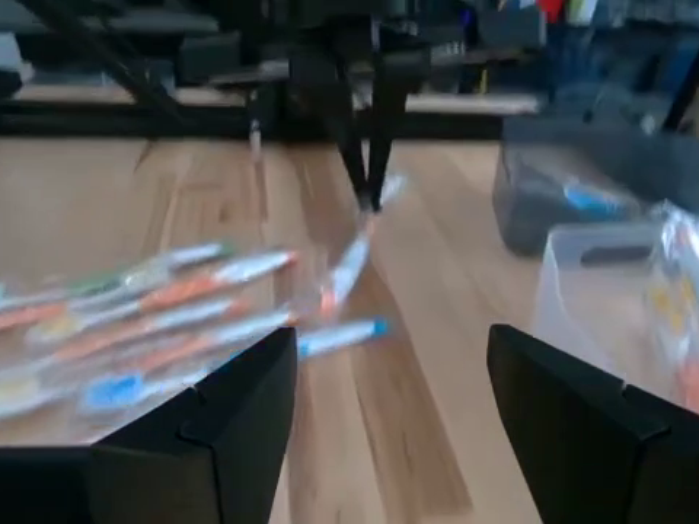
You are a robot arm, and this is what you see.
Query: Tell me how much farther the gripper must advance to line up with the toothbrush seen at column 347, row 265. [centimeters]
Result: 25.4 centimetres.
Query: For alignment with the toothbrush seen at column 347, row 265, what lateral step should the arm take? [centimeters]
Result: Left 1.9 centimetres.
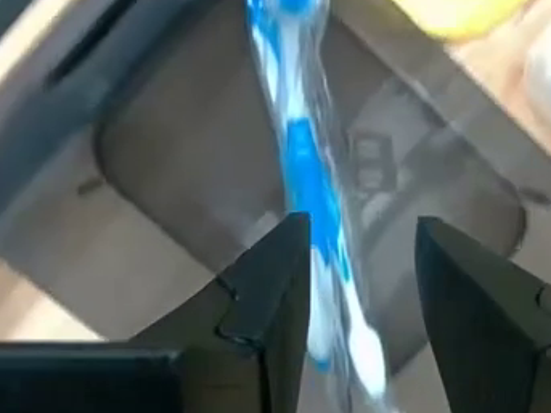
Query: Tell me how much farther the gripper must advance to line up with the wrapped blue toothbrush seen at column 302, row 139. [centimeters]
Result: 7.2 centimetres.
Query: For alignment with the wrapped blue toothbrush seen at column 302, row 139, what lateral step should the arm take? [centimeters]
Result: Left 1.6 centimetres.
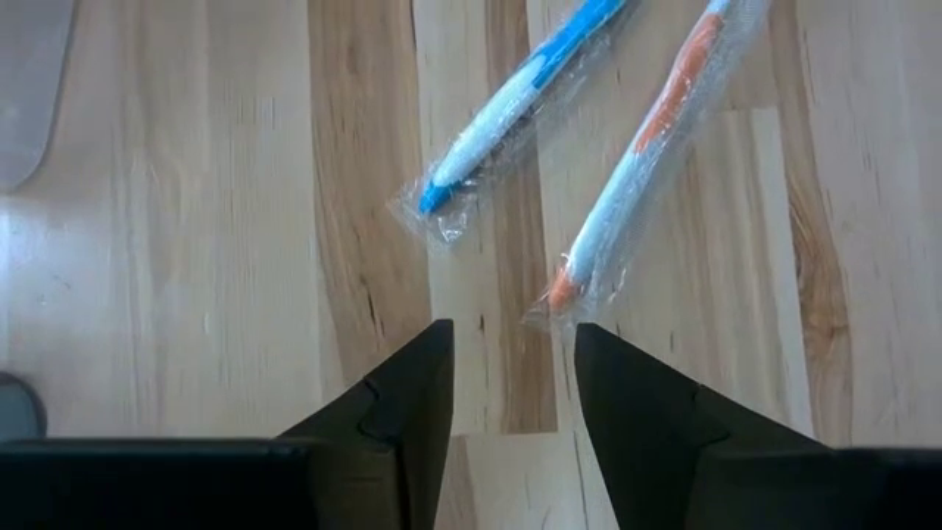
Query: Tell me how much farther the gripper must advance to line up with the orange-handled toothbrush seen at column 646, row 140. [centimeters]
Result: 8.4 centimetres.
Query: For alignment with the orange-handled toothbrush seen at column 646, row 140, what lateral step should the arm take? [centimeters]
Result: Right 5.3 centimetres.
